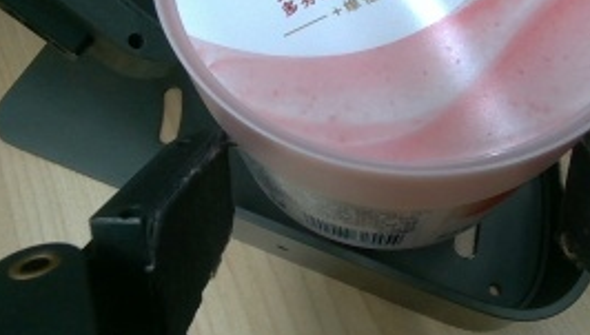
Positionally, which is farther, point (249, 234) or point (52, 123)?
point (52, 123)

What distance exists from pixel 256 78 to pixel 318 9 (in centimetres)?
1.4

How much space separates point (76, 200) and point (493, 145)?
16.9 centimetres

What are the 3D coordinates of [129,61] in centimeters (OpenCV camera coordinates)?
(-3.4, -2.3, 10.5)

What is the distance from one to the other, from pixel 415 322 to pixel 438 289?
4.0 centimetres

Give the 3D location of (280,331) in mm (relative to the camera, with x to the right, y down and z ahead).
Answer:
(-4, 55, 169)

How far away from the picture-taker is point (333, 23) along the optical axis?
0.070m

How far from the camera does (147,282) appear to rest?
2.60 inches

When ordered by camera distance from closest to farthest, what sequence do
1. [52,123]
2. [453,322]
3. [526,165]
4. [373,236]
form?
[526,165]
[373,236]
[453,322]
[52,123]

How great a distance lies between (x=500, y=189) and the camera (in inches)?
3.12

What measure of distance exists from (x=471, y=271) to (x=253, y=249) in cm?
7.8

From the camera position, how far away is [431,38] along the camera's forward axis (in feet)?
0.219

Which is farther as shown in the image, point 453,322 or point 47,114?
point 47,114

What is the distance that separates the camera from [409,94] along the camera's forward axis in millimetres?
65

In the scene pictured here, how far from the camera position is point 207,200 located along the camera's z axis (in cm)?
8.0

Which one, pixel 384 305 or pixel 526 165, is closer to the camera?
pixel 526 165

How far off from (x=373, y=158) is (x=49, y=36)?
0.078m

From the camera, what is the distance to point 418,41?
6.7cm

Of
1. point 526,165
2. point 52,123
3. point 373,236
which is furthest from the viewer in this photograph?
point 52,123

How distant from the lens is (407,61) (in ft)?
0.217

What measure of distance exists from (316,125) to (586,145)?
0.052m

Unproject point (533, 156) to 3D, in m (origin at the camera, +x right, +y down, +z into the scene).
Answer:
(0.032, -0.001, 0.061)

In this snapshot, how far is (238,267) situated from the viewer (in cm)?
17.8
